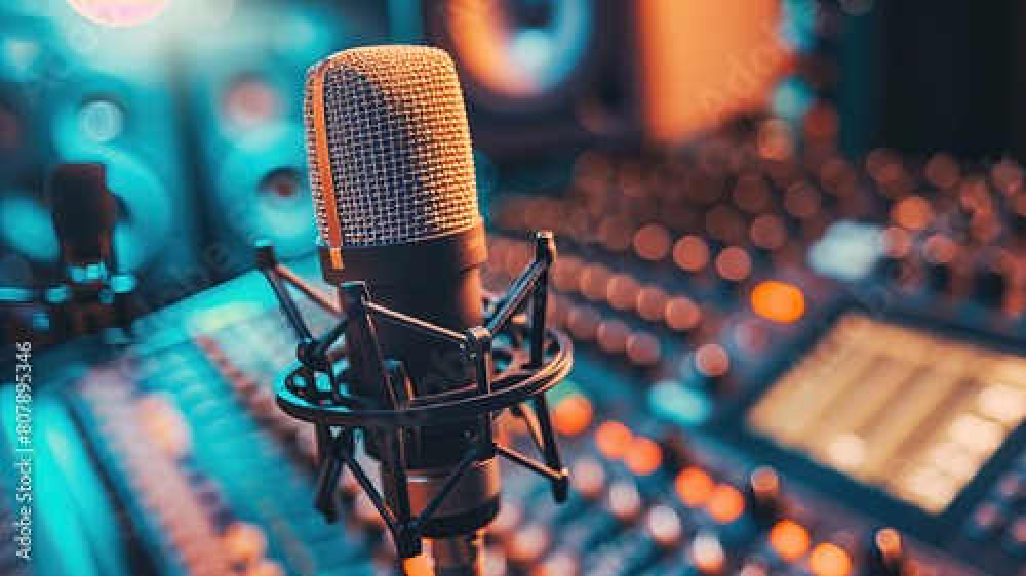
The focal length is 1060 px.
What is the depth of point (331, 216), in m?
0.348
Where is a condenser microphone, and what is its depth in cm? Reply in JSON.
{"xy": [405, 242], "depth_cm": 34.2}
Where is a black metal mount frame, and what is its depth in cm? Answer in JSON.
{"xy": [397, 404], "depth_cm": 32.6}
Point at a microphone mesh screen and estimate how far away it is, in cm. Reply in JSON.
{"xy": [392, 146], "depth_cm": 34.0}
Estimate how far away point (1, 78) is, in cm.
50.0
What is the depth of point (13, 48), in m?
0.509
